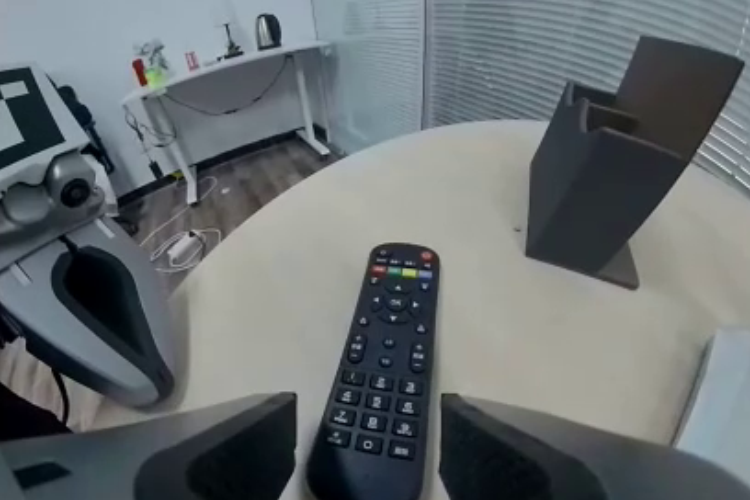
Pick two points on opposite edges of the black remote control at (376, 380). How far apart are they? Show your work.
Physical span ~ 4.0 cm
Edges: (337, 376), (429, 386)
Span in the image = sqrt((429 - 337)**2 + (386 - 376)**2) = 93 px
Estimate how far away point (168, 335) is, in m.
0.141
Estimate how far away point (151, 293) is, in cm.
14.6
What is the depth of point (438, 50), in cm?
84.1
